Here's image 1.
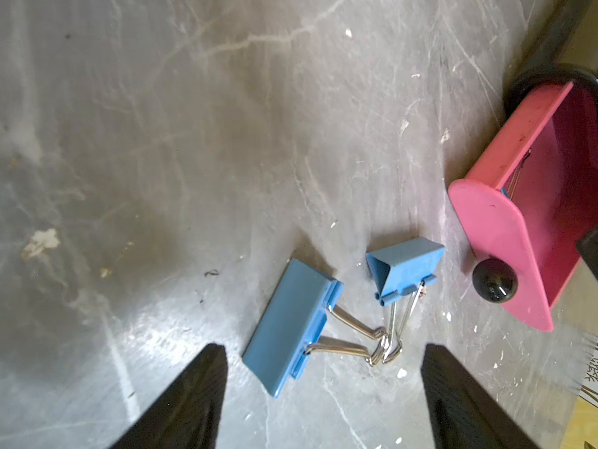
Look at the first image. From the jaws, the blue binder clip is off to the right as seen in the photo.
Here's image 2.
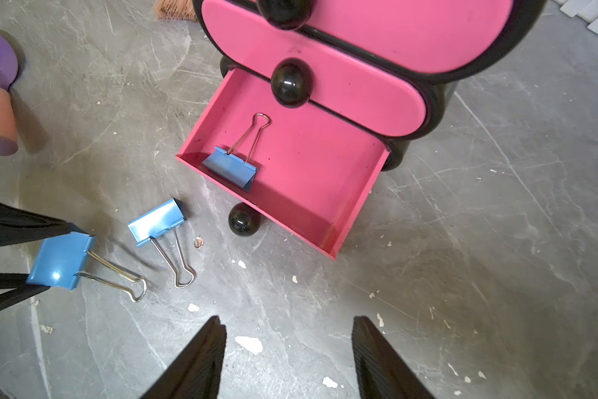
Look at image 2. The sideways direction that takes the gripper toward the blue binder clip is left.
